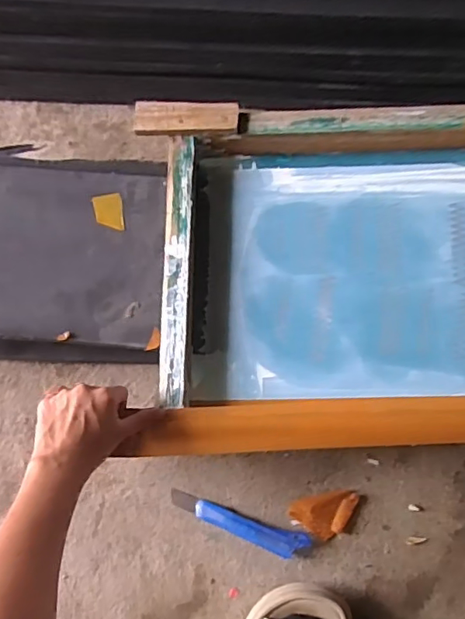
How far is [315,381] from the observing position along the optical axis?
21.57 inches

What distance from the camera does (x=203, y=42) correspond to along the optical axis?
63.5 centimetres

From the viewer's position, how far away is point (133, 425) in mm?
485

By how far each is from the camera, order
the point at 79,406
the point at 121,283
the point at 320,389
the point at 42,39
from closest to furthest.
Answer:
the point at 79,406 < the point at 320,389 < the point at 121,283 < the point at 42,39

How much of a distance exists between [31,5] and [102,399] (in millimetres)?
448

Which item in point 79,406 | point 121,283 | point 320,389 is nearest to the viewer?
point 79,406

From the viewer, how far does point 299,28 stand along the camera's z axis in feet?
2.043

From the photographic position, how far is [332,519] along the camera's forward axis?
21.81 inches

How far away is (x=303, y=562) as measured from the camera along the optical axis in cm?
54.5

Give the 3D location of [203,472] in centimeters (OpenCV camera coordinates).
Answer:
(-3.4, 19.2, 58.4)

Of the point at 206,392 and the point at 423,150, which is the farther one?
the point at 423,150

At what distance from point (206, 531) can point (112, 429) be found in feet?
0.628

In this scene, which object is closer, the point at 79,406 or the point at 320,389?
the point at 79,406

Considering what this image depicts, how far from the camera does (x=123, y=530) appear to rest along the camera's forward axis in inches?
22.34

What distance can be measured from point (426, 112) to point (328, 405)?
12.97 inches

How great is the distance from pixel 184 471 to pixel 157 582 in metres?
0.128

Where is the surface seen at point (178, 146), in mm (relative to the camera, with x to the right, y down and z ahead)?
(-57, -163, 601)

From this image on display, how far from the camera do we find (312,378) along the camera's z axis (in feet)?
1.800

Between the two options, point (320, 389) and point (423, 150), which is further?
point (423, 150)

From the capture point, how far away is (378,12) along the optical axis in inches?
23.99

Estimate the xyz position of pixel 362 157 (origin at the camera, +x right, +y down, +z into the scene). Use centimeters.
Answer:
(14.7, -16.2, 63.1)

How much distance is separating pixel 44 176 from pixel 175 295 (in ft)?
0.753

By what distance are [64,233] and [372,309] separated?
1.165 feet
